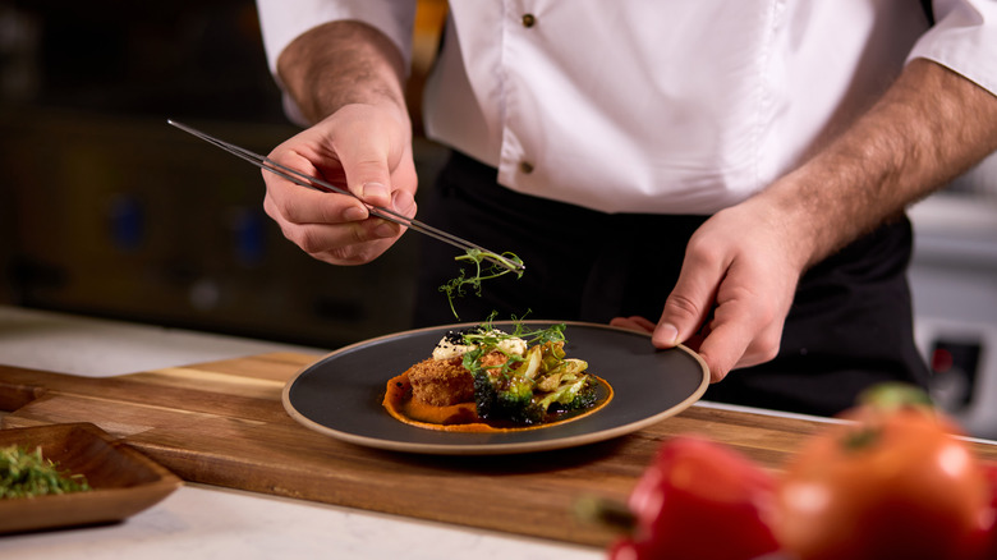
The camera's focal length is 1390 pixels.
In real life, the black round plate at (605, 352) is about 10.7 in long.
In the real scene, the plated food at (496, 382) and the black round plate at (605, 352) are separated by 4.4 in, point to point.
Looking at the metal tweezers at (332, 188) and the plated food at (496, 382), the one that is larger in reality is the metal tweezers.
